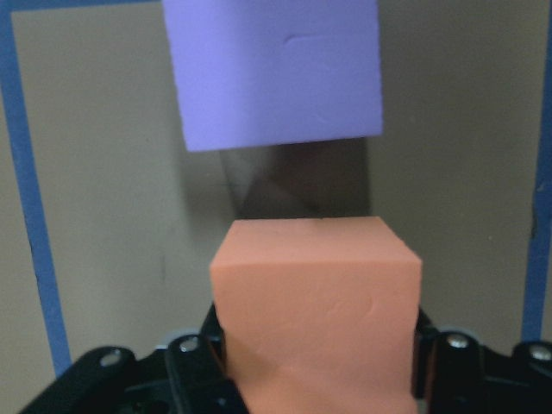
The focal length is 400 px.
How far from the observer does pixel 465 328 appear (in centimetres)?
18.8

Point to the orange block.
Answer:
[316, 302]

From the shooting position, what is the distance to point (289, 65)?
0.116 m

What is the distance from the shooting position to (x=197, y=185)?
0.183m

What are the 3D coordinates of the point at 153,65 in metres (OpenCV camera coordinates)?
(-0.054, -0.062, 0.175)

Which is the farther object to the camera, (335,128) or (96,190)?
(96,190)

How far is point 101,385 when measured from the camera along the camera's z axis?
0.095 metres

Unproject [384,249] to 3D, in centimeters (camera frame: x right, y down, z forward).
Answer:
(3.3, 1.3, 12.5)

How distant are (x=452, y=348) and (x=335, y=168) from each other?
0.094m

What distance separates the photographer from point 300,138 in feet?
0.395

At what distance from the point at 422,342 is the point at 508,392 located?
1.04 inches

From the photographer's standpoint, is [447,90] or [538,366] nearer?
[538,366]

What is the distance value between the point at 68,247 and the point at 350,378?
0.142 metres

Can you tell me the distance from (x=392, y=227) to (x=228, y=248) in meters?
0.084

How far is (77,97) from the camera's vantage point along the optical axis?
0.583 ft

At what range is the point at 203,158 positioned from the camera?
181 millimetres

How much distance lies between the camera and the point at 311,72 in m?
0.117

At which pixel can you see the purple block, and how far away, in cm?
(273, 70), 11.7 cm

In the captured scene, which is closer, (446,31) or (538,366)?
(538,366)
